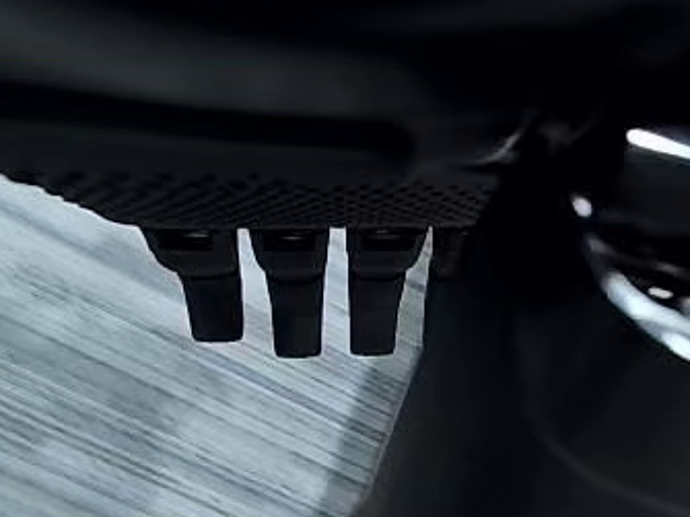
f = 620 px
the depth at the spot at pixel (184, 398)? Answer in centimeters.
60.2 cm.
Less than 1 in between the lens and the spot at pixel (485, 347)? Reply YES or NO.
NO
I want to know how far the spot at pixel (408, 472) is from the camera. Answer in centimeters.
The spot at pixel (408, 472) sits about 8.6 cm away.
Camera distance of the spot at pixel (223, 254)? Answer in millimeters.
136 mm or so.
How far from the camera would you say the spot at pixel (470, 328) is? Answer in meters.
Estimated at 0.075 m.
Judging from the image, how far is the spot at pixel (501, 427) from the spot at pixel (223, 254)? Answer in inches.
About 3.2 in, straight-line.
